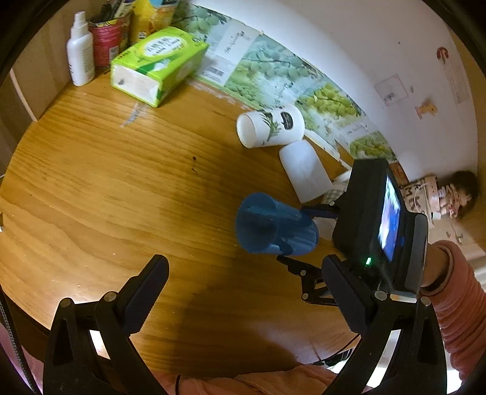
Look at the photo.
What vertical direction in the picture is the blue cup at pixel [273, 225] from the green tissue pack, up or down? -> down
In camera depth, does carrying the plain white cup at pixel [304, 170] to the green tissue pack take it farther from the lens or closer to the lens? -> closer
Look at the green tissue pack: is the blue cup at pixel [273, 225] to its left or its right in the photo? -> right
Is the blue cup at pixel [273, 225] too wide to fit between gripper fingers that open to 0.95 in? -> yes
